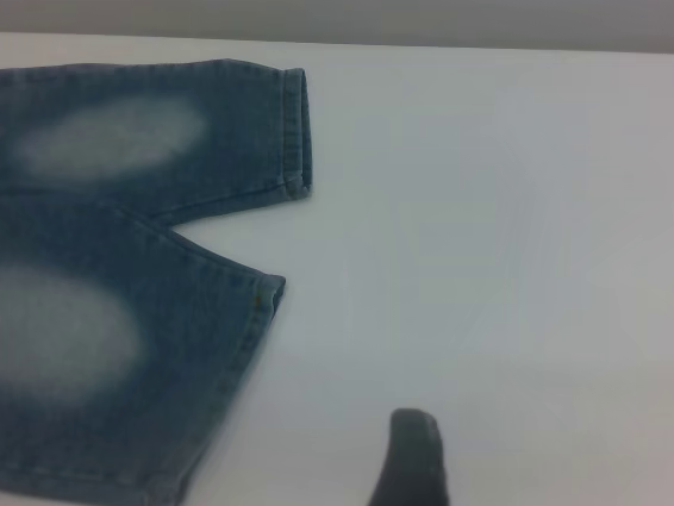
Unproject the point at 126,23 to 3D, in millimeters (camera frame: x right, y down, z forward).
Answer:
(-243, -266, 848)

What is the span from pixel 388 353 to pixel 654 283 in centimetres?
20.7

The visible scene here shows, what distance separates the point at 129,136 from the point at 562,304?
405mm

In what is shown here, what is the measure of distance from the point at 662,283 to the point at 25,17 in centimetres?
74.2

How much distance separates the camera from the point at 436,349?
1.663 feet

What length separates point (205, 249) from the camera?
22.39 inches

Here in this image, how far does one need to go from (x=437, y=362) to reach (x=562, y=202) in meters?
0.191

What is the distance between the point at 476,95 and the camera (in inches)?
27.32

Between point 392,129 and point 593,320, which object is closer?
point 593,320

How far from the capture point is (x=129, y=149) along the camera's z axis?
2.143ft

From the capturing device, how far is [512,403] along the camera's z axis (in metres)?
0.478

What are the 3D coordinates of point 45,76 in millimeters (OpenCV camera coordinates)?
(-289, -175, 728)

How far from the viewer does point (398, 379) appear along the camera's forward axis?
492 millimetres

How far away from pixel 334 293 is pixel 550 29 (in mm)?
442

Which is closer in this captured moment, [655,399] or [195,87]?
[655,399]

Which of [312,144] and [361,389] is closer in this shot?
[361,389]

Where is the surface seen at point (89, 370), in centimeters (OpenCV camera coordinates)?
(-16.9, 8.1, 49.7)

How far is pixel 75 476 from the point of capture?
0.437 meters

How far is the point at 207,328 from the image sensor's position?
20.57 inches

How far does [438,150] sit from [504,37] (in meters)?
0.241

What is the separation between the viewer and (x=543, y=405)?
0.477 m
